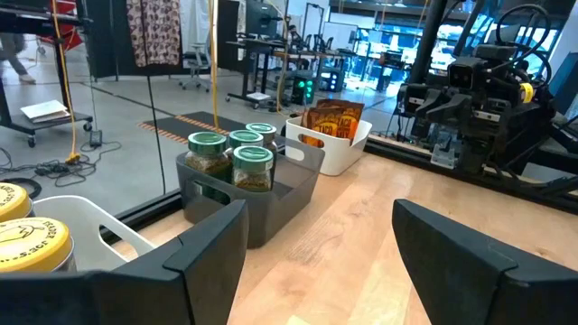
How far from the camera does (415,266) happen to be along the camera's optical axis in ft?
0.290

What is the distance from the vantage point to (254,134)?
38.4 centimetres

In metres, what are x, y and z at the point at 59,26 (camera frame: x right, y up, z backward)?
(-1.825, 1.093, -2.274)

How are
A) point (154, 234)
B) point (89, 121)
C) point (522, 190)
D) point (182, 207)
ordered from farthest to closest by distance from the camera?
point (89, 121), point (522, 190), point (182, 207), point (154, 234)

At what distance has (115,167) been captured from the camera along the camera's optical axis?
7.167 feet

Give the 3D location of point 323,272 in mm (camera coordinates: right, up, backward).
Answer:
(36, -120, -328)

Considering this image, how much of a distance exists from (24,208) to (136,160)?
2397 millimetres

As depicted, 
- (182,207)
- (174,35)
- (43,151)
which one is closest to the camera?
(182,207)

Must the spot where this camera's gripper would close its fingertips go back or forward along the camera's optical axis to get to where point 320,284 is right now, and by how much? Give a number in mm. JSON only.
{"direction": "forward", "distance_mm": 201}

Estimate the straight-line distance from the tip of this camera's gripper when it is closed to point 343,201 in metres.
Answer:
0.389

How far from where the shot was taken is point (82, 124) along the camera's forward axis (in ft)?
9.101

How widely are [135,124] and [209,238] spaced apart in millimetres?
3454

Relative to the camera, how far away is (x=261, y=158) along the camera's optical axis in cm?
31.9

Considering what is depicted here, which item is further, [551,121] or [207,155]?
[551,121]

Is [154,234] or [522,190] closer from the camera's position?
[154,234]

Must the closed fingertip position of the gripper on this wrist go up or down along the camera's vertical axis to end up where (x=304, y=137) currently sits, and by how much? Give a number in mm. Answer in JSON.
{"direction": "up", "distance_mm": 73}

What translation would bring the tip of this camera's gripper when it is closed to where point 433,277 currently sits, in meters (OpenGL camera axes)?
(0.029, -0.012, 0.029)

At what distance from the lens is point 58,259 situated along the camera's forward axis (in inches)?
6.40

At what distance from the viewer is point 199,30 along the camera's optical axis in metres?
5.386

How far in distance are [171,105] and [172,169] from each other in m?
1.978

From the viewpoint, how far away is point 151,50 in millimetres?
5195

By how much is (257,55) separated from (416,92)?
4.468 m

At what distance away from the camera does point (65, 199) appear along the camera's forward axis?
244 millimetres

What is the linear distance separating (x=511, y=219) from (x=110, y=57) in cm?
553.9

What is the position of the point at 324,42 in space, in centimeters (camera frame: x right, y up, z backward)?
(56.0, 206.7, -491.1)

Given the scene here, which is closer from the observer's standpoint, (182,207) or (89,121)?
(182,207)

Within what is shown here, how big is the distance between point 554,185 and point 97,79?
5.574m
